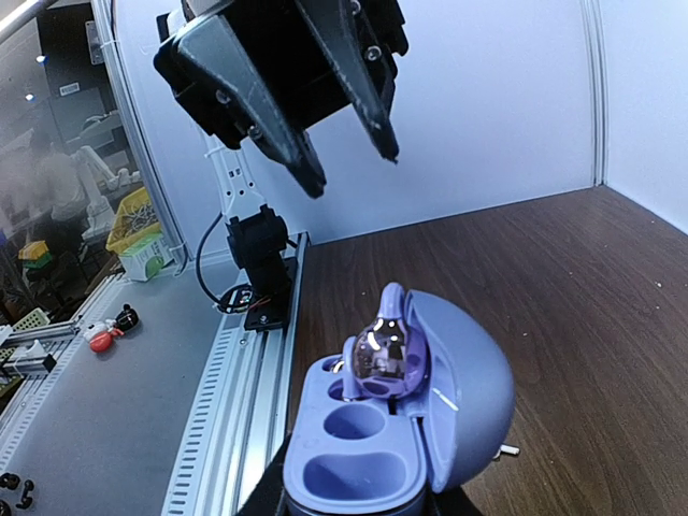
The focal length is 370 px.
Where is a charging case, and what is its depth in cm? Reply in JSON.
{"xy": [361, 457], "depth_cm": 6.1}
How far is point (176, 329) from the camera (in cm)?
55.9
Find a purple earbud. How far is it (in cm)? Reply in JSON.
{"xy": [388, 359], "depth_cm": 7.6}
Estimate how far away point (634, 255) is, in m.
0.460
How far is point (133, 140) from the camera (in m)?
0.646
